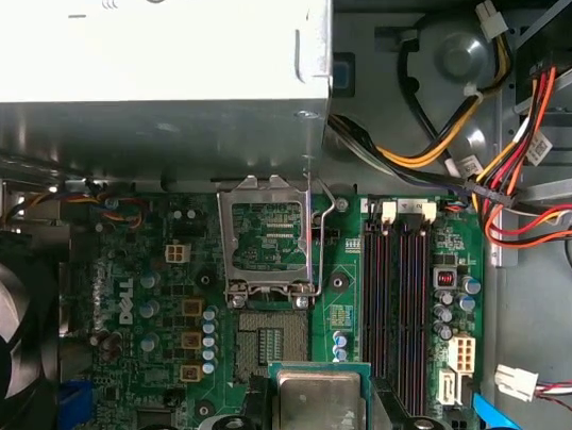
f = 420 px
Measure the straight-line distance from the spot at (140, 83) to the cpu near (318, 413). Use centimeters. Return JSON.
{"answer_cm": 12.3}
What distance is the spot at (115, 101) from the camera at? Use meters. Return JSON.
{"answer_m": 0.100}
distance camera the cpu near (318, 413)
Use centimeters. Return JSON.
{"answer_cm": 14.9}
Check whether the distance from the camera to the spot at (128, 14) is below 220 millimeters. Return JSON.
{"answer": true}
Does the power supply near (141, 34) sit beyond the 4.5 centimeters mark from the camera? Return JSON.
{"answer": true}
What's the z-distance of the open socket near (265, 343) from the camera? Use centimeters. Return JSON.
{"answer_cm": 23.3}
